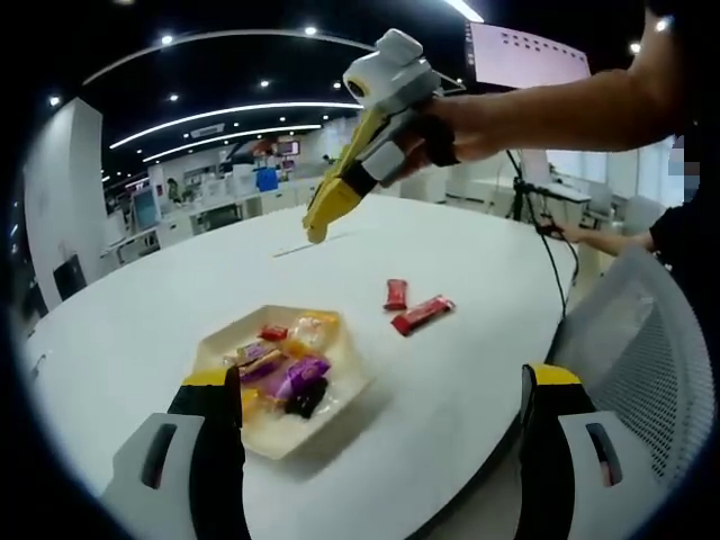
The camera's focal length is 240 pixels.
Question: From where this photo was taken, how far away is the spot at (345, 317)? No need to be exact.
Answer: ~34 cm.

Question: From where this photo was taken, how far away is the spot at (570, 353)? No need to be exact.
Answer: ~22 cm.

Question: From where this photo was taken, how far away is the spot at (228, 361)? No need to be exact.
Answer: ~24 cm.

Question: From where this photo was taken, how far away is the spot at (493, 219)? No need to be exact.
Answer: ~80 cm.

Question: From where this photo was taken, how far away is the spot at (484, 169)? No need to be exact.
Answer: ~407 cm.

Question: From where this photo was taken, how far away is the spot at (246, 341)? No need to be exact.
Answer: ~28 cm.

